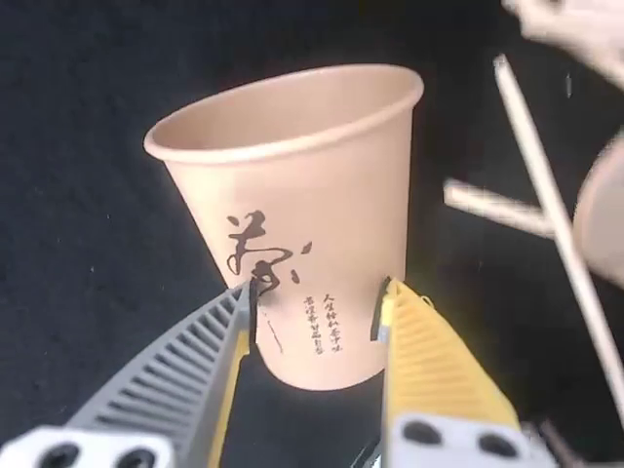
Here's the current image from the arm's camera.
front-most of the surface at (68, 267), the surface at (24, 33): surface at (24, 33)
dist the surface at (238, 109) to the surface at (323, 433) (cm): 15
the surface at (135, 409) distance from lens (cm): 8
the surface at (323, 433) depth beyond the surface at (238, 109) (cm): 6
the surface at (490, 297) distance to camera (cm): 18
the surface at (581, 401) camera depth (cm): 20
